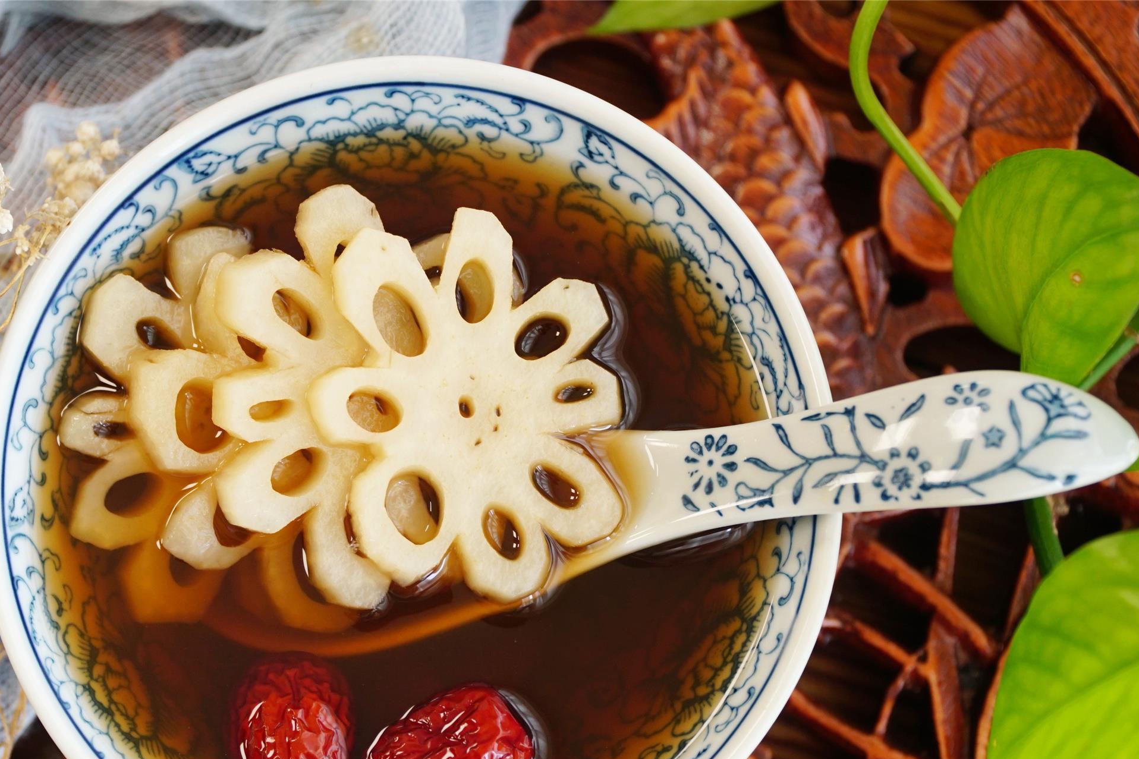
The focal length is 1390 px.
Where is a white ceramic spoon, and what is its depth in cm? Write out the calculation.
Position in the image: (815, 474)
Opposite edges: (213, 623), (1105, 408)
Size in the image = sqrt((1105 - 213)**2 + (623 - 408)**2) = 918 px
Real size ~ 13.9 cm
Distance from the camera = focal length * real size / size in the image = 1390 * 13.9 / 918 = 21.0 cm
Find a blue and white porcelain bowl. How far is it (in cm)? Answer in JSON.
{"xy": [400, 147], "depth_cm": 24.1}
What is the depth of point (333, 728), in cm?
22.9
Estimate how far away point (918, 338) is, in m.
0.264
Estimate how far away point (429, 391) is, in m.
0.225
